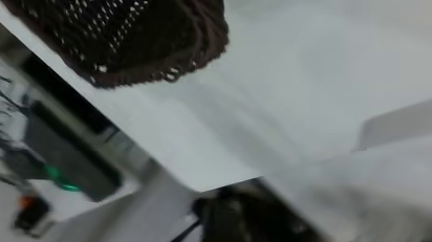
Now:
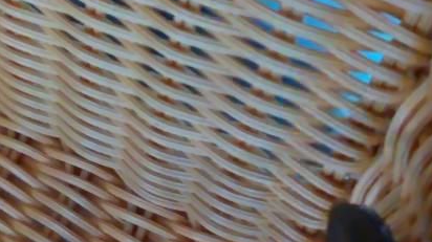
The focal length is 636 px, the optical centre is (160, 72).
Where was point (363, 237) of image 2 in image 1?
on the gripper
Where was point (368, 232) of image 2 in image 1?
on the gripper
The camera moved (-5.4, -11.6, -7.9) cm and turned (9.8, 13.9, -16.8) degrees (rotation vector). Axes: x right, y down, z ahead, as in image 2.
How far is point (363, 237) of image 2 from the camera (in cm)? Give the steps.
Same point in image 1: it moves with the camera, so can't triangulate
Depth by eye ≈ 10.7 cm
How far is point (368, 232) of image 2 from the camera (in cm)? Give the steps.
Same point in image 1: it moves with the camera, so can't triangulate
Depth by eye ≈ 10.8 cm
